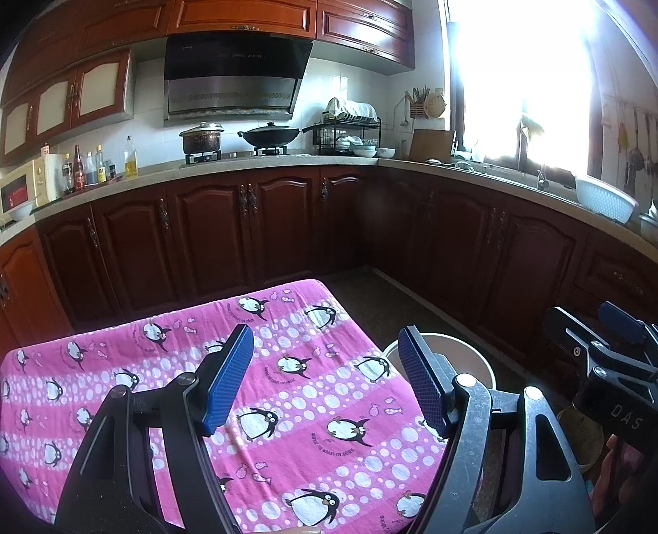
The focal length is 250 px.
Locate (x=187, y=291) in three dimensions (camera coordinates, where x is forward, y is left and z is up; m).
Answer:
(1.209, 0.735, -0.121)

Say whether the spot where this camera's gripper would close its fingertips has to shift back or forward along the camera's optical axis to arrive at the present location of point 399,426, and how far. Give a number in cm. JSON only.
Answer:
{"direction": "forward", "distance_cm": 14.5}

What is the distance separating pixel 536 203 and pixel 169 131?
6.536ft

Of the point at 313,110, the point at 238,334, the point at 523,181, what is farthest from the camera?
the point at 313,110

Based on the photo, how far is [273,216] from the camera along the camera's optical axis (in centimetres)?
129.5

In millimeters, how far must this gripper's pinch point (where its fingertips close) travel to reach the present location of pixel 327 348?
302

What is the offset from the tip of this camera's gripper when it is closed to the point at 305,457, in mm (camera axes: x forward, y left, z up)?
(111, 24, -193)

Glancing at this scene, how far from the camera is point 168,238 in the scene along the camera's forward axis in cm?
105.3

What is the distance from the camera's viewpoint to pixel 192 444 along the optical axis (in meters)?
0.05

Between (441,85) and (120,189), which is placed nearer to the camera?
(120,189)

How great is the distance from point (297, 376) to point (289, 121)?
1766 millimetres

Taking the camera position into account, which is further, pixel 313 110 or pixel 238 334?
pixel 313 110

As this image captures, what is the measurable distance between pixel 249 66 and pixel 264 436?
5.682 feet

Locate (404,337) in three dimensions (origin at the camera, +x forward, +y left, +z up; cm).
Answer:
(11.4, -3.8, -3.3)

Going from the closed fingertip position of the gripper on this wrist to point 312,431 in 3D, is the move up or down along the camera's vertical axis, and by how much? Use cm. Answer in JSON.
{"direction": "down", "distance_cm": 17.5}

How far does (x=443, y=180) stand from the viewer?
3.563 ft

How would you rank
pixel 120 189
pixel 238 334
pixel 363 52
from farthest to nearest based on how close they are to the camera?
pixel 363 52
pixel 120 189
pixel 238 334

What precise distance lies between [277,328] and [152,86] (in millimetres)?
1745

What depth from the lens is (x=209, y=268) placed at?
4.026ft

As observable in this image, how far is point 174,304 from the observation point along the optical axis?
119.7 cm

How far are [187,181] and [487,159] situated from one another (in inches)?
70.42

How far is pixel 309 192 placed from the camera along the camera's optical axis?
1337 millimetres

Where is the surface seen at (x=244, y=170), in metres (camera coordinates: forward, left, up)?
(1.116, 0.387, 0.473)

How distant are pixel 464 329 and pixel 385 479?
1164 mm

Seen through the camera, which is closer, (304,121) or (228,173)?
(228,173)

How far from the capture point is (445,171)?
104.8 cm

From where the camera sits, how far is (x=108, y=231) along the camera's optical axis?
0.86 metres
